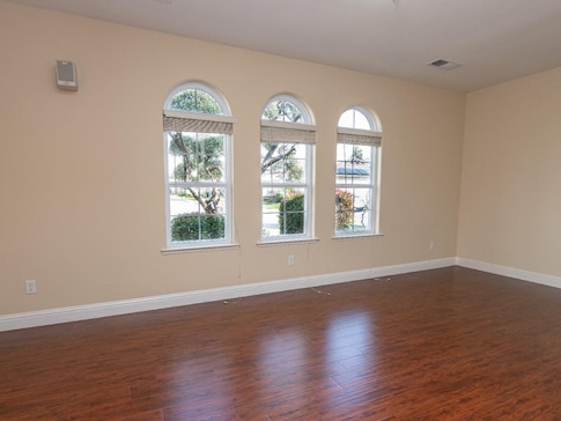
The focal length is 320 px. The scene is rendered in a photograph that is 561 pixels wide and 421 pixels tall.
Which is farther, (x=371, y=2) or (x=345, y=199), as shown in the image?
(x=345, y=199)

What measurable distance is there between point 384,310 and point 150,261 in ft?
8.24

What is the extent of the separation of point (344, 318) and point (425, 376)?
104cm

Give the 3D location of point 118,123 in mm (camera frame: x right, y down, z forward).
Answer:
(-1564, -837, 3071)

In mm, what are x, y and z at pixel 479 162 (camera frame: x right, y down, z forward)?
(3106, -743, 5288)

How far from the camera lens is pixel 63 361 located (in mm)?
2285

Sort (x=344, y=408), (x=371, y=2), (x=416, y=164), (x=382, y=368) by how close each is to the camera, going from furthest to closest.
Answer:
(x=416, y=164)
(x=371, y=2)
(x=382, y=368)
(x=344, y=408)

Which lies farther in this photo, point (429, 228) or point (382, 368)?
point (429, 228)

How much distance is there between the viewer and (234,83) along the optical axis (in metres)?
3.57

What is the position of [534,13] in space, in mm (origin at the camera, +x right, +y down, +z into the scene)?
(2185, -1695, 2977)

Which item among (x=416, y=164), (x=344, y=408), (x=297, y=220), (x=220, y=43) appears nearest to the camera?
(x=344, y=408)

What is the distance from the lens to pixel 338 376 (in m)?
2.21

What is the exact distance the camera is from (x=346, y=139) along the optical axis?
4.40 metres

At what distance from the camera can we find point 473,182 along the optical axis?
538 centimetres

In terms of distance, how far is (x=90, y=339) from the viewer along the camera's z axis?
263cm

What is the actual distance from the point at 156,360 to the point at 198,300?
1.19 meters

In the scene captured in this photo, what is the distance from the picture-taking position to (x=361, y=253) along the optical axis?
464cm

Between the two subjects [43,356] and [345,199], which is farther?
[345,199]

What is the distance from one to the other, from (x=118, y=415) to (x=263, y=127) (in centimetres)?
302

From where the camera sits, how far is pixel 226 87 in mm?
3533

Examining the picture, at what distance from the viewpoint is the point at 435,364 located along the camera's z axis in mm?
2401

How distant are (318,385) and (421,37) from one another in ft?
11.1

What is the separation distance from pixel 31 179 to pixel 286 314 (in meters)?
2.68
